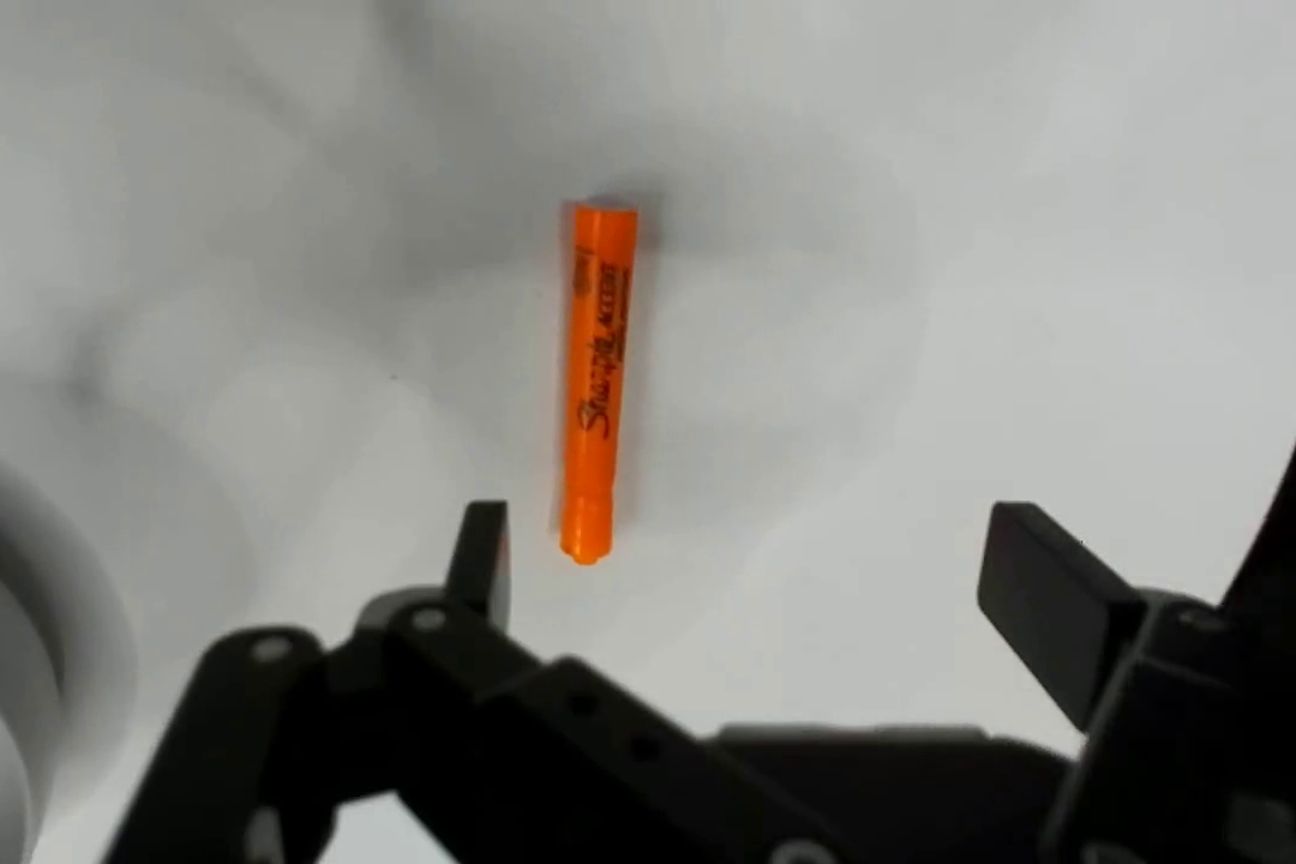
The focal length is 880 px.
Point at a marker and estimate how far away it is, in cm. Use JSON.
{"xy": [599, 372], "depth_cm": 26.4}
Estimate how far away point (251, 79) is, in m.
0.235
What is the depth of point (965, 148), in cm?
26.2
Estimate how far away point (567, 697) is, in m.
0.092
